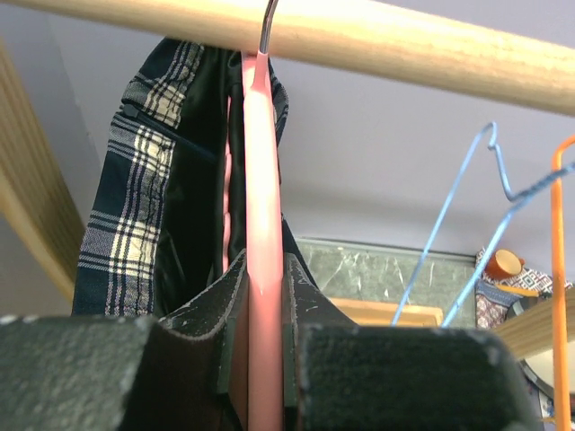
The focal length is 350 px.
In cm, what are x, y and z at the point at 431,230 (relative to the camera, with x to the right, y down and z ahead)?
(31.3, 2.7, 75.4)

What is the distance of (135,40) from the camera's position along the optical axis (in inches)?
15.63

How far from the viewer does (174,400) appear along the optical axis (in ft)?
0.121

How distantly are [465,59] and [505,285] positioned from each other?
2.633 ft

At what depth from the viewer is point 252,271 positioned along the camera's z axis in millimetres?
113

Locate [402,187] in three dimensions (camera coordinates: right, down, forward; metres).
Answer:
(0.210, -0.055, 0.633)

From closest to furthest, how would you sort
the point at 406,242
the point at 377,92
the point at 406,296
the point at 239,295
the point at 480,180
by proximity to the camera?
the point at 239,295
the point at 377,92
the point at 480,180
the point at 406,296
the point at 406,242

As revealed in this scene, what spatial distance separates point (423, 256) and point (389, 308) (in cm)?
18.6

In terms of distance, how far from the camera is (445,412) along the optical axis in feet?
0.095

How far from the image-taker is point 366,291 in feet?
2.358

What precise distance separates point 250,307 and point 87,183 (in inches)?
20.08

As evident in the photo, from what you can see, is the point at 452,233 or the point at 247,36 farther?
the point at 452,233

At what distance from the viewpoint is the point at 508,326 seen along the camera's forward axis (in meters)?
0.465

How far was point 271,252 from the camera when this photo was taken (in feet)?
0.377

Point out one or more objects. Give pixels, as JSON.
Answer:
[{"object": "pink hanger", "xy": [262, 198]}, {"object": "skirt", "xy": [136, 198]}]

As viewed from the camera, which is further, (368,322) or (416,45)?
(368,322)

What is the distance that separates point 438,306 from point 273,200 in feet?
2.351

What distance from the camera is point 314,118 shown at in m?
0.504
